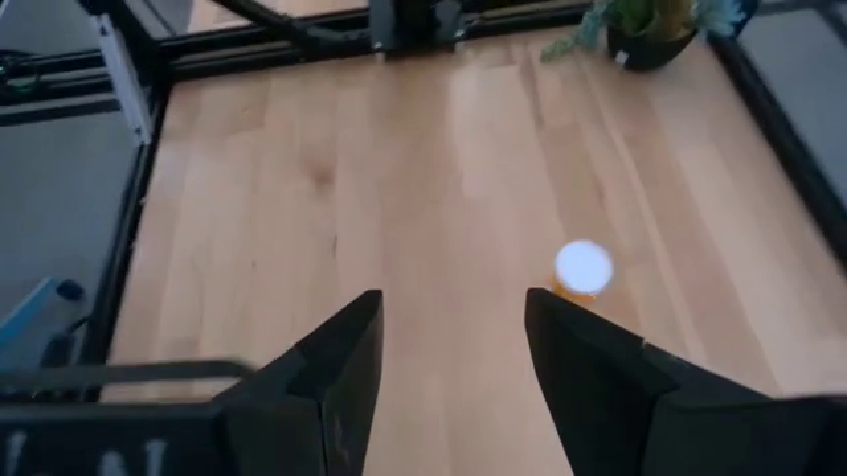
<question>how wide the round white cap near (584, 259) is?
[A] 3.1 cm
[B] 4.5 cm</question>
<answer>B</answer>
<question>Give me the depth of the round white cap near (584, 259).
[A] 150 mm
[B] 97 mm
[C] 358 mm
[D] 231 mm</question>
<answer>C</answer>
